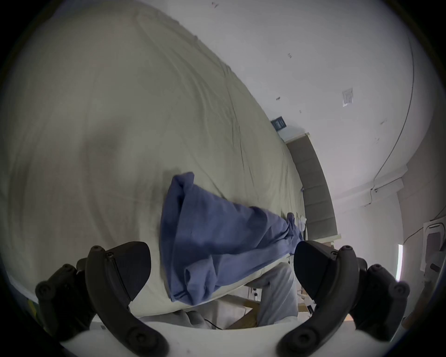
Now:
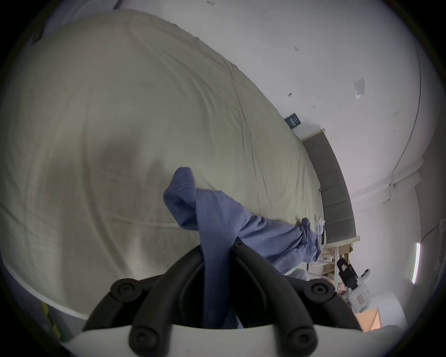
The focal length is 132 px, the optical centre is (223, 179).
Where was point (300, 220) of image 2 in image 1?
[285, 215]
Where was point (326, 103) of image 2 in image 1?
[315, 108]
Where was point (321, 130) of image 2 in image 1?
[306, 134]
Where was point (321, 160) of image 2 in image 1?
[303, 162]
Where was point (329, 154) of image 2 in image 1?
[312, 157]
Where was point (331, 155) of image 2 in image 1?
[314, 158]
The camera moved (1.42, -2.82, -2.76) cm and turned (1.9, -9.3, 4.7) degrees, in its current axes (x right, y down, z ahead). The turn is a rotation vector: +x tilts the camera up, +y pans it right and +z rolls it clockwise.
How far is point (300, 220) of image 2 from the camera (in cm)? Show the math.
Match in image 1: (285, 215)
Lens distortion: too large to triangulate
Estimated depth ≈ 48.7 cm
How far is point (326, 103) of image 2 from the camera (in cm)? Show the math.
Match in image 1: (315, 108)
Lens distortion: too large to triangulate
Estimated depth ≈ 90.0 cm
